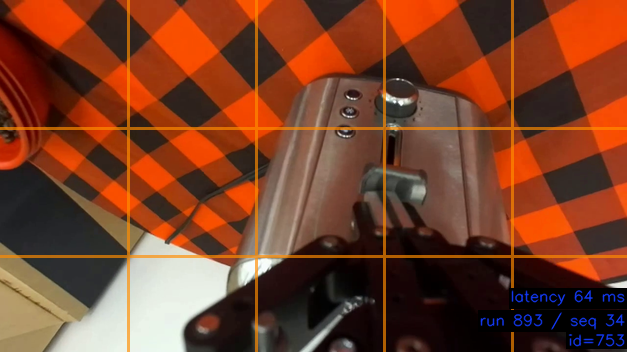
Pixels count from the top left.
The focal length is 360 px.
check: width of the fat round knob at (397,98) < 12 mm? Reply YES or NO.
NO.
